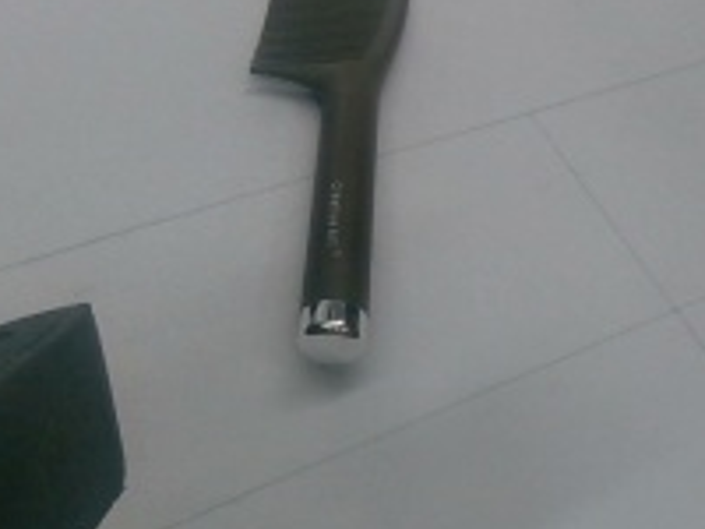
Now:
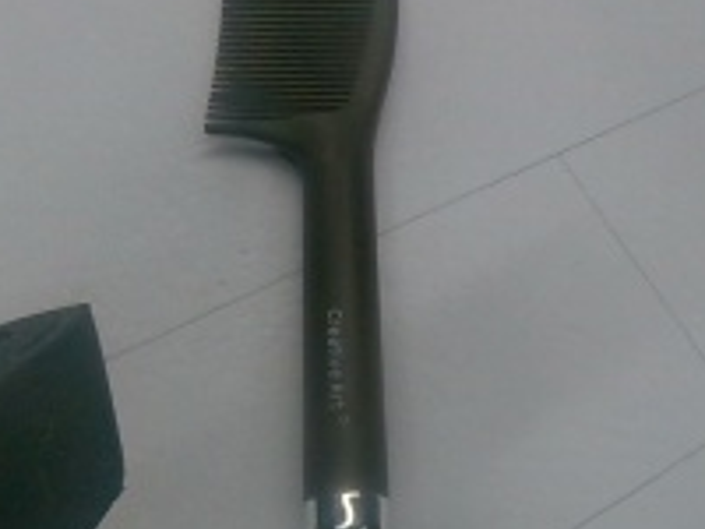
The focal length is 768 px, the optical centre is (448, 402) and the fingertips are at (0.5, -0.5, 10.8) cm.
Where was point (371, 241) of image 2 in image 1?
[372, 155]
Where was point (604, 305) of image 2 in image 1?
[561, 219]
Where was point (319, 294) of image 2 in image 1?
[325, 180]
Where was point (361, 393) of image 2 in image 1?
[353, 240]
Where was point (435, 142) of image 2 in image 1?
[432, 97]
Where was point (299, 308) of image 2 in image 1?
[310, 200]
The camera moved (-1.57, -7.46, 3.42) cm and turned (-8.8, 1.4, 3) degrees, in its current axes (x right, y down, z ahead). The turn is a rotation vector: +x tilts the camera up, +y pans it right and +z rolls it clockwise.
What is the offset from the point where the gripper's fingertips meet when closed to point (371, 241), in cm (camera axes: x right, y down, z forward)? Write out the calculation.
Match in image 1: (372, 155)
Lens distortion: small
Without the rotation = (372, 155) rotated by (8.8, -1.4, -3) degrees = (330, 21)
Shift in y = 21 − 241 = -220 px
Pixels from centre = 21 − 402 = -381 px
Depth = (focal length × move down − pixels from centre × move ahead) ÷ shift = (768 × (-7.46) − (-381) × 3.42) ÷ (-220) = (-5729.28 − (-1303.02)) ÷ (-220) = -4426.26 ÷ (-220) = 20.1 cm
Right of the camera = (x − centre x) × depth ÷ focal length = (371 − 448) × 20.1 ÷ 768 = -2.0 cm
Down from the camera = (y − centre y) × depth ÷ focal length = (241 − 402) × 20.1 ÷ 768 = -4.2 cm
From the fingertips = (right, down, depth) − fingertips = (-2.0, -4.2, 20.1) − (0.5, -0.5, 10.8) = (-2.5, -3.7, 9.3) cm
Would closing now pinch that exact spot? no
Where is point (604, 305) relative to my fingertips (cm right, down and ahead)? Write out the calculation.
Match in image 1: (561, 219)
Lens distortion: small
Without the rotation = (561, 219) rotated by (8.8, -1.4, -3) degrees = (534, 84)
Shift in y = 84 − 305 = -221 px
Pixels from centre = 84 − 402 = -318 px
Depth = (focal length × move down − pixels from centre × move ahead) ÷ shift = (768 × (-7.46) − (-318) × 3.42) ÷ (-221) = (-5729.28 − (-1087.56)) ÷ (-221) = -4641.72 ÷ (-221) = 21.0 cm
Right of the camera = (x − centre x) × depth ÷ focal length = (604 − 448) × 21.0 ÷ 768 = 4.3 cm
Down from the camera = (y − centre y) × depth ÷ focal length = (305 − 402) × 21.0 ÷ 768 = -2.7 cm
From the fingertips = (right, down, depth) − fingertips = (4.3, -2.7, 21.0) − (0.5, -0.5, 10.8) = (3.8, -2.2, 10.2) cm
Would closing now pinch that exact spot? no
